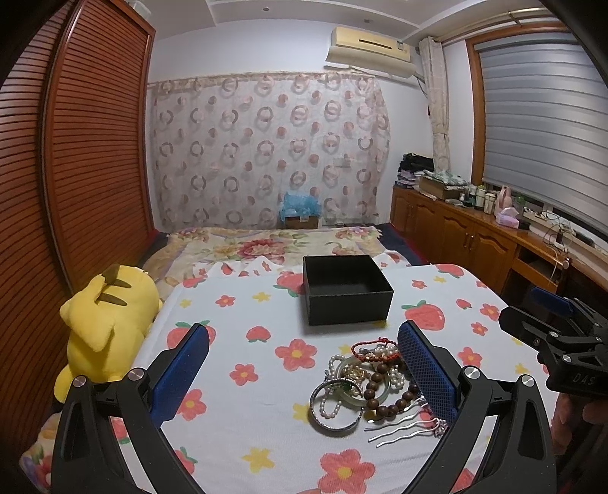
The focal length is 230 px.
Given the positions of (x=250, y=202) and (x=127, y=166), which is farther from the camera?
(x=250, y=202)

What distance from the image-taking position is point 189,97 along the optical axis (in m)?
1.59

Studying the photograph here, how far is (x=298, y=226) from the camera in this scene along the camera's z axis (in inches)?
80.95

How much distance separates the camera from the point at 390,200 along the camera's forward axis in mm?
2338

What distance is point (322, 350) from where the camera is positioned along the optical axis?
0.30 metres

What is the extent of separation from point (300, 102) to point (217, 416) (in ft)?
7.47

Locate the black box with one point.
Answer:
[346, 289]

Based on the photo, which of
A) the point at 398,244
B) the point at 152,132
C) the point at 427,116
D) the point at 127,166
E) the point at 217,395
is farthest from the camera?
the point at 427,116

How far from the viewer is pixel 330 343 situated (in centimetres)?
31.5

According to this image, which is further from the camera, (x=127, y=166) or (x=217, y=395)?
(x=127, y=166)

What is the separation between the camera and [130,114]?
77.5 centimetres

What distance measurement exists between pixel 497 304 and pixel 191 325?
0.59m

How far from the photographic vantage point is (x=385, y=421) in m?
0.20

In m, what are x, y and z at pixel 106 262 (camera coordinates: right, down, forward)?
(-0.826, 0.015, 0.723)

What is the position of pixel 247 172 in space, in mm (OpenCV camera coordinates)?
(-520, -793, 2015)

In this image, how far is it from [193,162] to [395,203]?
206.4 cm

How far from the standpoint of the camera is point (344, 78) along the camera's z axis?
172.7 centimetres

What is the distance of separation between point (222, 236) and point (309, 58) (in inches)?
73.11
